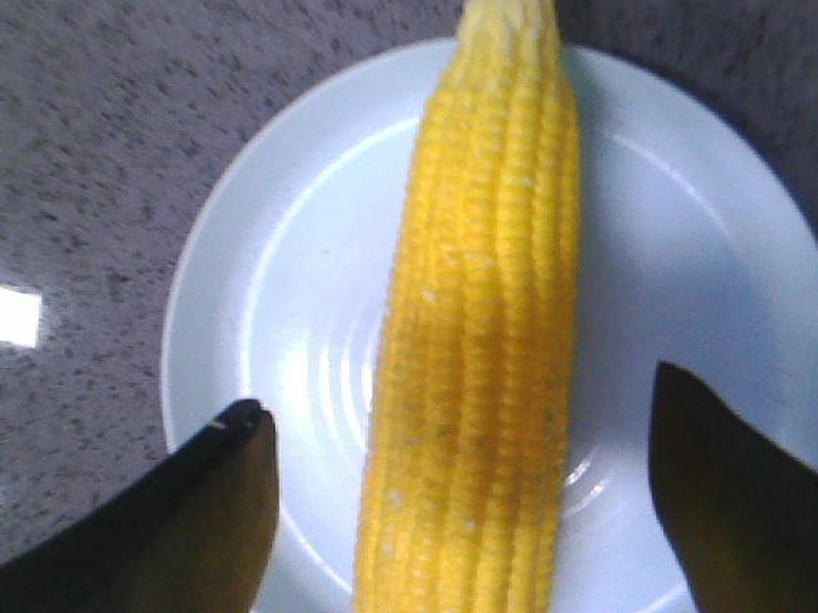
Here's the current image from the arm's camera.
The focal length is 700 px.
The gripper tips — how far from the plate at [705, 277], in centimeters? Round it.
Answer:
10 cm
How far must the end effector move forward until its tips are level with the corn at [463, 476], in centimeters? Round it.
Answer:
3 cm
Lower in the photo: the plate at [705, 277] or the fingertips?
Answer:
the fingertips
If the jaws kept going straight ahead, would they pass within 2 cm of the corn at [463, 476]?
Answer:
no
